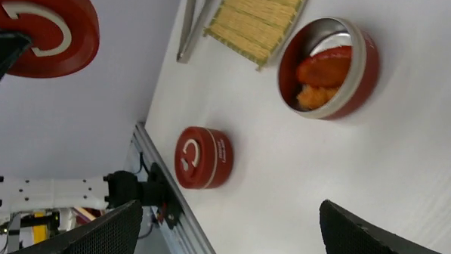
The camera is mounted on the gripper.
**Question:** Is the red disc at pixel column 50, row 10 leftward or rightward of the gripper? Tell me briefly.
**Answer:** That's left.

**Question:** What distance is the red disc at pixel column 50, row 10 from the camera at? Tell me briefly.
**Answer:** 22.9 centimeters from the camera.

